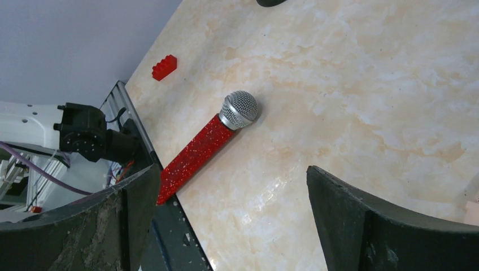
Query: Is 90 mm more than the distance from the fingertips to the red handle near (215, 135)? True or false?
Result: false
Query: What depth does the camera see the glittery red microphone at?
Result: 325 mm
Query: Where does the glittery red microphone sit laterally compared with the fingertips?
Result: right 3 mm
